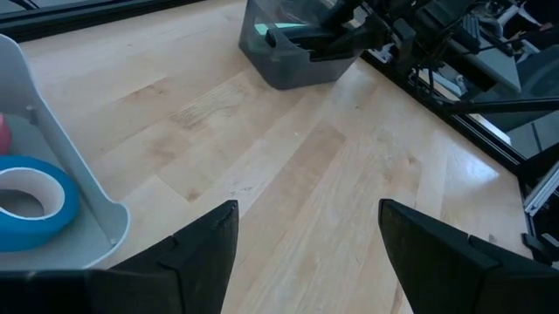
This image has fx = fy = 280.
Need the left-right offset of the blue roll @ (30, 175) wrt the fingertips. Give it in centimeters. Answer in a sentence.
The lateral shift required before the jaws line up with the blue roll @ (30, 175) is 19 centimeters to the left.

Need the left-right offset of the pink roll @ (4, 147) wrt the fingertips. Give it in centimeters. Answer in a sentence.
The lateral shift required before the jaws line up with the pink roll @ (4, 147) is 21 centimeters to the left.

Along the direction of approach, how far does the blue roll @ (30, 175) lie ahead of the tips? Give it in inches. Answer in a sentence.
The gripper's remaining advance to be level with the blue roll @ (30, 175) is 3 inches.

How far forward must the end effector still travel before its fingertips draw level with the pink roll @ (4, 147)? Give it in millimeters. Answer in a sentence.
The pink roll @ (4, 147) lies ahead of the gripper tips, along the gripper axis, by 94 millimeters.

